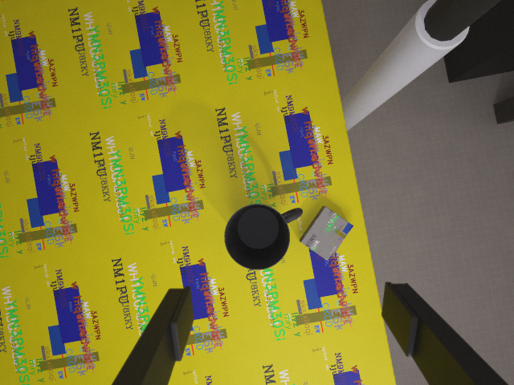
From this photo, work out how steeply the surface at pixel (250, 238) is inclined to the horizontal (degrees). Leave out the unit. 0
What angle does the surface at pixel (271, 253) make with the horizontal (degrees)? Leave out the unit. 85
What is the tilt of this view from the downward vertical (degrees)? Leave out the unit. 1
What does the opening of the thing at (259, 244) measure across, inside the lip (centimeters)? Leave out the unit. 8.5
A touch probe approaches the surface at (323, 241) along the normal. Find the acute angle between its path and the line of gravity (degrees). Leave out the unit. 0
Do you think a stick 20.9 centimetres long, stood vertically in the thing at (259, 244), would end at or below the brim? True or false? False.
